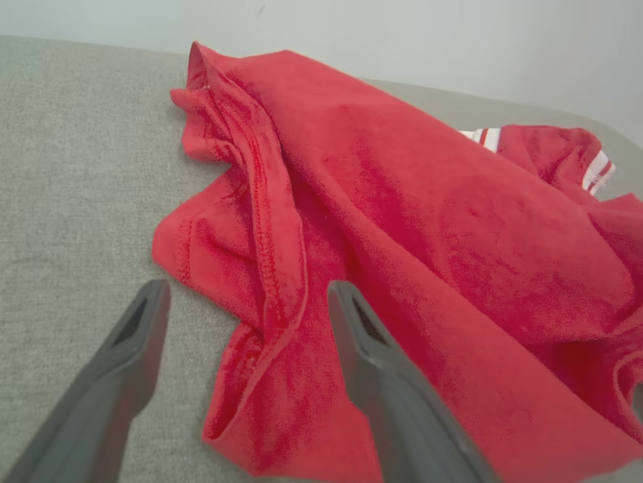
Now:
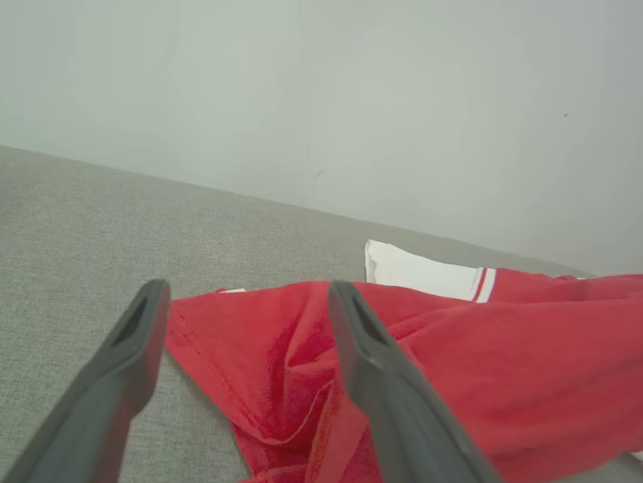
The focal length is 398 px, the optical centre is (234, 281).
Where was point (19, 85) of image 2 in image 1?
out of view
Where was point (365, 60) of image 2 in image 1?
out of view
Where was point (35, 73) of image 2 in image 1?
out of view
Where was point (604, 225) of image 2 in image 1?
[600, 59]
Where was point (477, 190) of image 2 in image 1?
[461, 20]
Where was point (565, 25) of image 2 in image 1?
out of view
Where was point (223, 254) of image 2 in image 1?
[95, 158]
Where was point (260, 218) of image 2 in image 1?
[165, 86]
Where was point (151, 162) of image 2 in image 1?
[19, 14]
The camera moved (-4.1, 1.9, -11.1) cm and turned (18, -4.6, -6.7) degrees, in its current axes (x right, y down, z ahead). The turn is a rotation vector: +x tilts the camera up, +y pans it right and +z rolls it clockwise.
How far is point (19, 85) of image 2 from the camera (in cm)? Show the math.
Same point in image 1: out of view, so can't triangulate
Depth: about 55.9 cm
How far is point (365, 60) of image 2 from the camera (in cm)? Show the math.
Same point in image 1: out of view, so can't triangulate
Depth: about 58.3 cm
